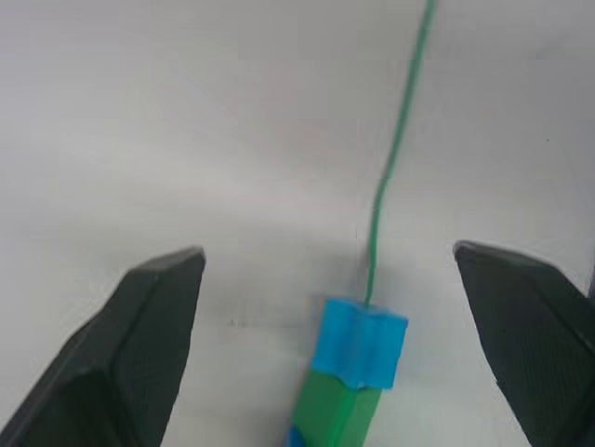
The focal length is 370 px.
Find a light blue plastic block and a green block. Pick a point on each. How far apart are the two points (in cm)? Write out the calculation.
Light blue plastic block: pixel (360, 339), depth ≈ 13.2 cm
Green block: pixel (333, 414), depth ≈ 13.4 cm
Gap across the image ≈ 3.0 cm
Depth gap = 13.4 - 13.2 = 0.2 cm
Distance = sqrt(gap across the image^2 + depth gap^2) = sqrt(3.0^2 + 0.2^2) = 3.0 cm
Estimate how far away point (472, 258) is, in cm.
9.0
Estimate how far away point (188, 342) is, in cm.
8.8
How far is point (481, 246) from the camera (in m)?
0.092
